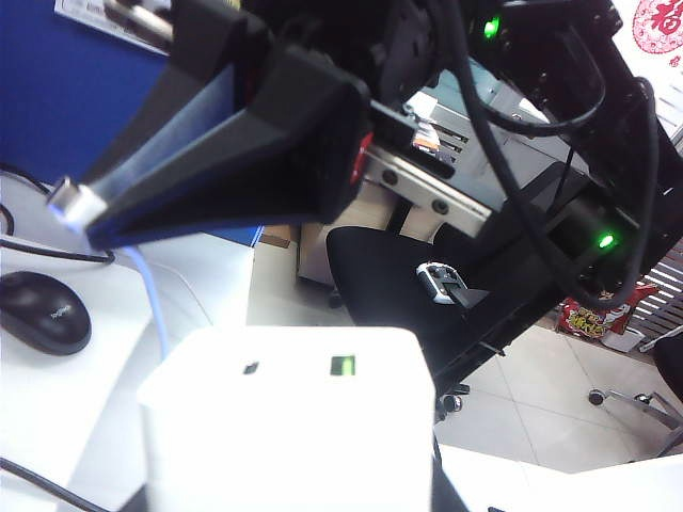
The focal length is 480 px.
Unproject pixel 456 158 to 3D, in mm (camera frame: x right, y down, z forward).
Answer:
(438, -412, 2011)

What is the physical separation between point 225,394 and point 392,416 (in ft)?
0.08

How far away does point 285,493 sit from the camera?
75mm

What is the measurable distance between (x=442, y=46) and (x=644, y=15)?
198.9 cm

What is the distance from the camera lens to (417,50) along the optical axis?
206mm

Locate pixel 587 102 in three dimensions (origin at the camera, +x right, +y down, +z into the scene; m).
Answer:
(0.135, -0.088, 0.278)

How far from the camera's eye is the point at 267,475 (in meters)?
0.07

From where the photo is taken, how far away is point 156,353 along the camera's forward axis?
531 millimetres

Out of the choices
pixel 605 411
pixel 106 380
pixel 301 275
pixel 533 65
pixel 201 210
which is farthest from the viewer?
pixel 605 411

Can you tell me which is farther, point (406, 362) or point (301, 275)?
point (301, 275)

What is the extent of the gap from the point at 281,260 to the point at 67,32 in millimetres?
1430

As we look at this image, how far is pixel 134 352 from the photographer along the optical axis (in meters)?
0.52

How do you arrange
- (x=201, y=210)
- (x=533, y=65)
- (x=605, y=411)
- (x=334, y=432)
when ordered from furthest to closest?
(x=605, y=411) > (x=533, y=65) > (x=201, y=210) > (x=334, y=432)

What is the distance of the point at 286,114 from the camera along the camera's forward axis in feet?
0.48

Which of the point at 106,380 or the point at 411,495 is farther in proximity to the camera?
the point at 106,380

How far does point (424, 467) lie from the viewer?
0.07 metres

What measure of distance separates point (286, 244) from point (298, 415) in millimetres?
2025

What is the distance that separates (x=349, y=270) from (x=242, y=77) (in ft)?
4.05

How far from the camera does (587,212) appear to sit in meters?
0.38

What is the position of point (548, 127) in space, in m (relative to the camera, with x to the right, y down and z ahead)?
(0.112, -0.074, 0.275)

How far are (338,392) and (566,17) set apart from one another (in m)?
0.25

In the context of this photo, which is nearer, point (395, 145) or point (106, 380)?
point (395, 145)

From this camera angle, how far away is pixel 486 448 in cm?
167.2
